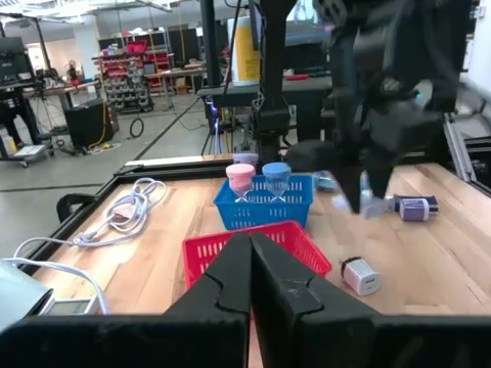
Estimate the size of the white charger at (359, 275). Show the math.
True span ~ 4.4 cm
Edge pixels: (345, 261), (374, 290)
Span in pixels = sqrt((374 - 345)**2 + (290 - 261)**2) = 41 px
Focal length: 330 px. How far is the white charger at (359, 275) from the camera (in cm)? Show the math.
Depth = focal length * true span / span in pixels = 330 * 4.4 / 41 = 35.4 cm
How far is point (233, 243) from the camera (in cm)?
9.5
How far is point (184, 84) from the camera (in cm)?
513.4
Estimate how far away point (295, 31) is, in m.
1.196
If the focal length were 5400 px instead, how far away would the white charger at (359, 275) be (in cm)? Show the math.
Depth = focal length * true span / span in pixels = 5400 * 4.4 / 41 = 579.5 cm
